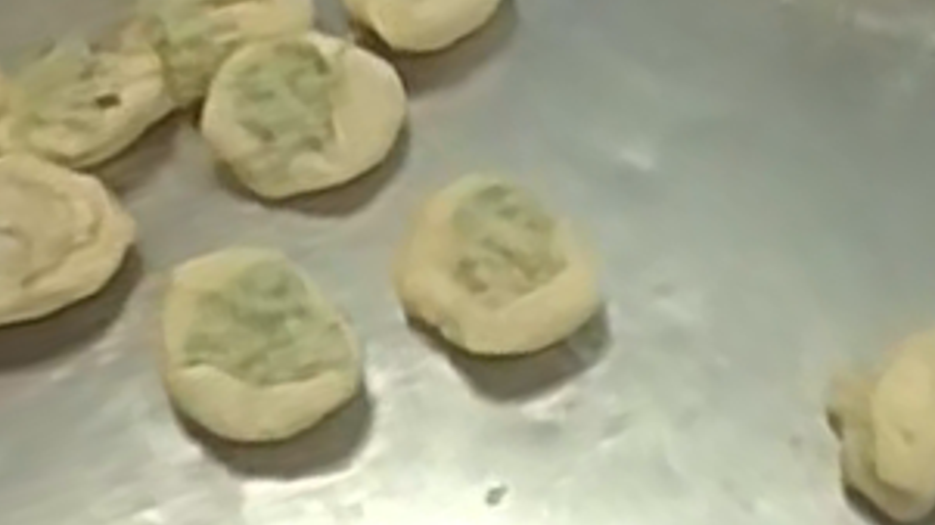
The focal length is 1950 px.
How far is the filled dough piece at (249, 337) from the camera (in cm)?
51.6
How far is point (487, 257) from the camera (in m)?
0.52
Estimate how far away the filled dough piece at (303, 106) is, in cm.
55.5
